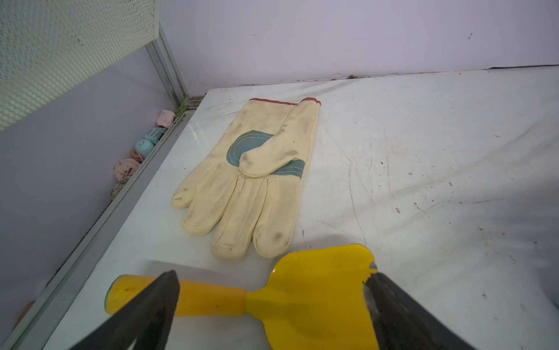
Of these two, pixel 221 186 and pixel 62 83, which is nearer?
pixel 62 83

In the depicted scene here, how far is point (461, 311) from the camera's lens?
0.137m

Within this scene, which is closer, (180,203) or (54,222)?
(180,203)

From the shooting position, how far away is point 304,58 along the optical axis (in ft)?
1.227

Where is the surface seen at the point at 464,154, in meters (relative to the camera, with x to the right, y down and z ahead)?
(0.223, -0.020, 0.230)

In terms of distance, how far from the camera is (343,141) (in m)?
0.270

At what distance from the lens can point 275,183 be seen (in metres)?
0.219

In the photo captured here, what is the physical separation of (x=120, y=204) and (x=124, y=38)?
18.7 cm

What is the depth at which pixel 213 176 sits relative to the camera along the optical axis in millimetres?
236

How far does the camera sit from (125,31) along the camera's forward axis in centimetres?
17.3

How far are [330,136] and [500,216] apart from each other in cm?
18.3

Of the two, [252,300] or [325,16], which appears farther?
[325,16]

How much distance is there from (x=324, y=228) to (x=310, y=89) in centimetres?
27.3

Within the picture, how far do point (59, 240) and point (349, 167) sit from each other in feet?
1.213

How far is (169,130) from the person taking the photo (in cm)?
37.4

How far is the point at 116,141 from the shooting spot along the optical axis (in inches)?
12.67

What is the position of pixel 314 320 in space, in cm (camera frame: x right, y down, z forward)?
(2.8, 9.8, 13.9)
